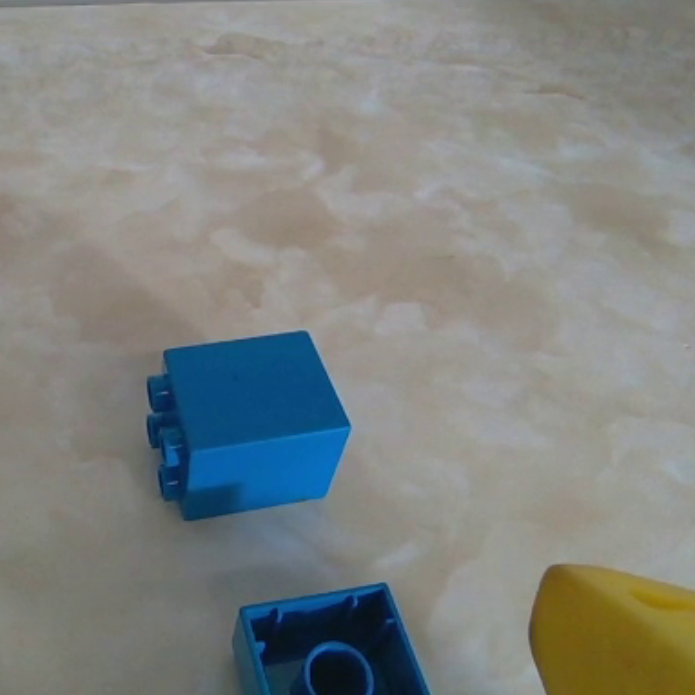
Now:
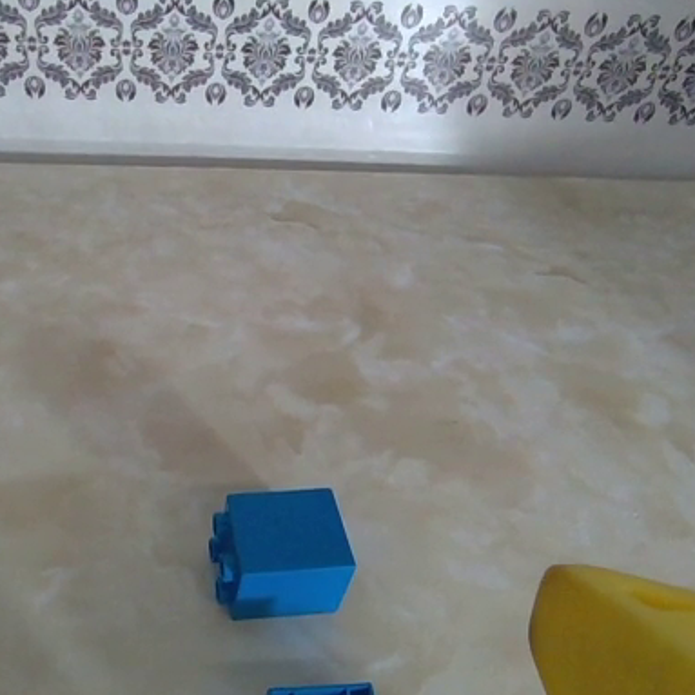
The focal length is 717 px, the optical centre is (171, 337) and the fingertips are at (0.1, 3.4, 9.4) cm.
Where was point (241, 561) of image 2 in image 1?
[189, 435]
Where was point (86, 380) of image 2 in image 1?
out of view
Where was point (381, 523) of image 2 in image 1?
[374, 381]
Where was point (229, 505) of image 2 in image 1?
[168, 364]
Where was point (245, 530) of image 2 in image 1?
[193, 394]
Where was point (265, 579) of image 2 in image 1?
[225, 456]
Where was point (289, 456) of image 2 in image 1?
[246, 310]
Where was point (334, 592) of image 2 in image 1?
[322, 467]
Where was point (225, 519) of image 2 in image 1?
[164, 383]
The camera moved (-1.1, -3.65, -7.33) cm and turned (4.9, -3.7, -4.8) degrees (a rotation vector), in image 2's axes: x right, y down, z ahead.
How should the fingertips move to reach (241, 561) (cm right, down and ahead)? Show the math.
In image 1: (189, 435)
Lens distortion: small
Corrected for the turn = (189, 435) rotated by (-4.9, 3.7, 4.8) degrees = (225, 502)
Shift in y = 502 - 561 = -59 px
Pixels from centre = 502 - 337 = 165 px
Depth = (focal length × move down - pixels from centre × move ahead) / shift = (717 × (-3.65) - 165 × (-7.33)) / (-59) = (-2617.05 - (-1209.45)) / (-59) = -1407.6 / (-59) = 23.9 cm
Right of the camera = (x - centre x) × depth / focal length = (241 - 171) × 23.9 / 717 = 2.3 cm
Down from the camera = (y - centre y) × depth / focal length = (561 - 337) × 23.9 / 717 = 7.5 cm
From the fingertips = (right, down, depth) - fingertips = (2.3, 7.5, 23.9) - (0.1, 3.4, 9.4) = (2.2, 4.1, 14.5) cm
Is that point where the fingertips would close? no
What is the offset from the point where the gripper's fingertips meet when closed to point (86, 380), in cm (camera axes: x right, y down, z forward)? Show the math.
In image 1: out of view, so can't triangulate
Estimated depth ≈ 33.3 cm
Right of the camera = (x - centre x) × depth / focal length = (86 - 171) × 33.3 / 717 = -3.9 cm
Down from the camera = (y - centre y) × depth / focal length = (380 - 337) × 33.3 / 717 = 2.0 cm
From the fingertips = (right, down, depth) - fingertips = (-3.9, 2.0, 33.3) - (0.1, 3.4, 9.4) = (-4.0, -1.4, 23.9) cm
Is that point where the fingertips would close? no
